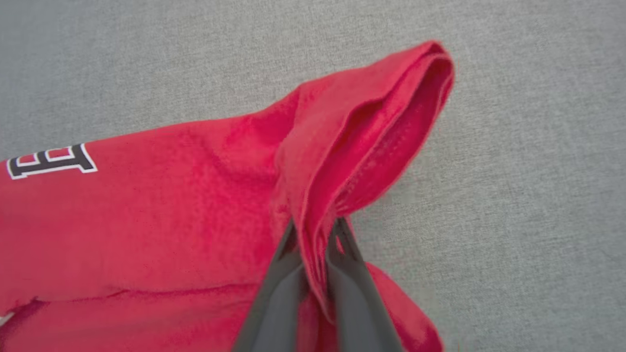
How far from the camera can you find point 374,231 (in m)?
0.160

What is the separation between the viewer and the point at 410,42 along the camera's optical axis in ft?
0.611

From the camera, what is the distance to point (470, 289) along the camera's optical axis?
14.9cm

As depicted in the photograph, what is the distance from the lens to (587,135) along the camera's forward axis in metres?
0.162

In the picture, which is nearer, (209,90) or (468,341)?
(468,341)

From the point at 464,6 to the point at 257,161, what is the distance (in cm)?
16.7

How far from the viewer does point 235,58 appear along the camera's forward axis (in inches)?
7.69

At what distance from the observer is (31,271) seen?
163 mm

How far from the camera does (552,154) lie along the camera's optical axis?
161mm

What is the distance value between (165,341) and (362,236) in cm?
12.6

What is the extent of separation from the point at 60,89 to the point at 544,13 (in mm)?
337

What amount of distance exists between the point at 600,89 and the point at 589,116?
0.066 ft

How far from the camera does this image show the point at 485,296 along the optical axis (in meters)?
0.148

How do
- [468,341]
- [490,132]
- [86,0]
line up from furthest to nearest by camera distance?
[86,0]
[490,132]
[468,341]

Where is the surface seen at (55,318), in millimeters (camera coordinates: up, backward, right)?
(-86, -161, -155)

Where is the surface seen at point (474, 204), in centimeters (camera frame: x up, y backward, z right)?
(-1.5, -15.8, 8.7)

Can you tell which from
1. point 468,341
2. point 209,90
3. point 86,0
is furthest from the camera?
point 86,0

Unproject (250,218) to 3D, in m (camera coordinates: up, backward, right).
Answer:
(-0.024, -0.160, -0.035)

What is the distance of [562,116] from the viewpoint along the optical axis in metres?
0.166

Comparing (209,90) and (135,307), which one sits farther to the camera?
(209,90)

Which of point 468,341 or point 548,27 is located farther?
point 548,27

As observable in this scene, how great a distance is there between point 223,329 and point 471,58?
0.215m

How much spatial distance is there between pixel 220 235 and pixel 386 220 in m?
0.092
